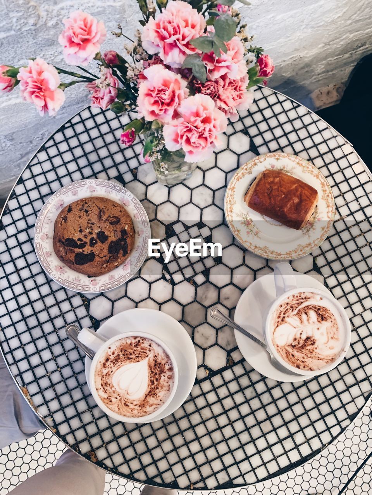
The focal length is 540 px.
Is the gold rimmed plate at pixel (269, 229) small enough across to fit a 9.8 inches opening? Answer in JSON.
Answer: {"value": true}
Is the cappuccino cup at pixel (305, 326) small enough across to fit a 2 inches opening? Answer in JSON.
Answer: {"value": false}
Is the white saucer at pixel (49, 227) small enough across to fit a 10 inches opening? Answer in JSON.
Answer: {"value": true}
